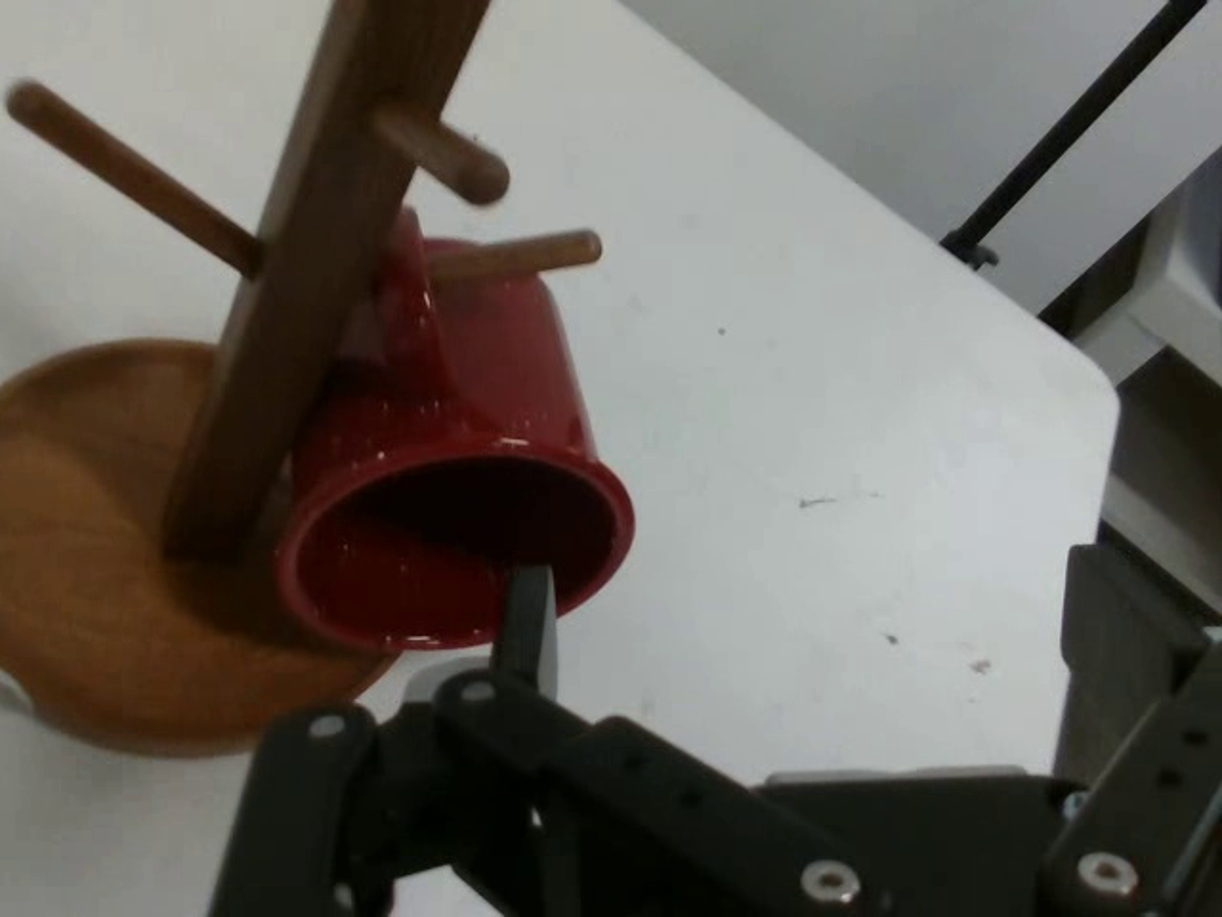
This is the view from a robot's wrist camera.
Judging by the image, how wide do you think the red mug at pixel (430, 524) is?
~9.5cm

